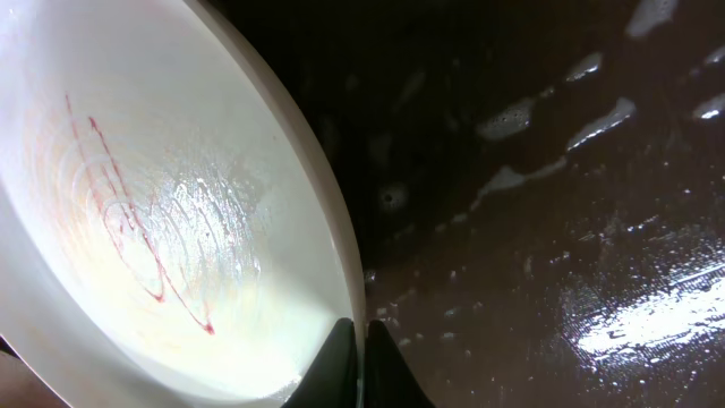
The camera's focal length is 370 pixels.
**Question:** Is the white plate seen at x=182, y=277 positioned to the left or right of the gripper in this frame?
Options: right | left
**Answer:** left

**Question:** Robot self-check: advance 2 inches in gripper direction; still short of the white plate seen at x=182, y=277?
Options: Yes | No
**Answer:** No

